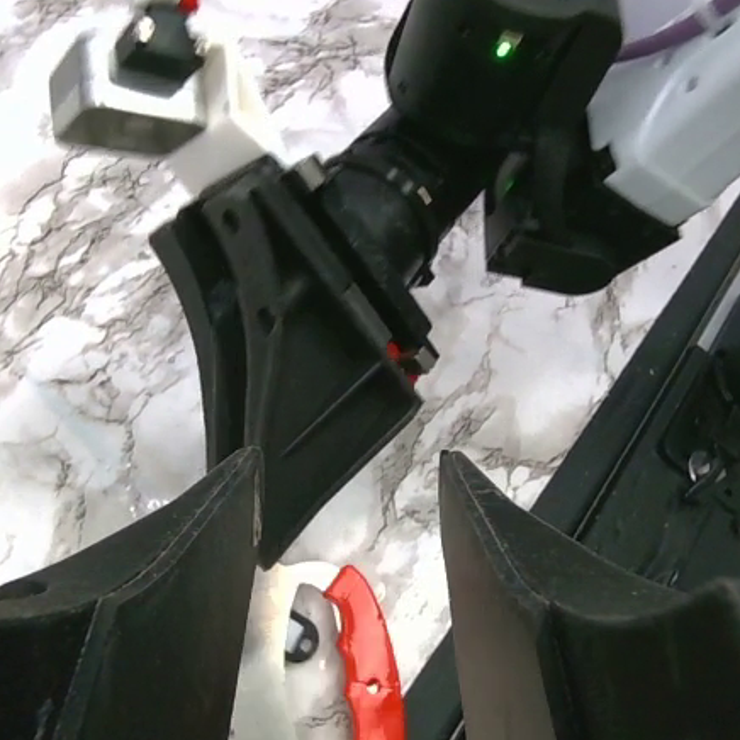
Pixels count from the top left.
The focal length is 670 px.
Sideways distance, fingertips to the red clip at 375,696?
0.5 cm right

What's the approach-axis offset to the red clip at 375,696 from the fingertips?
About 1.0 cm

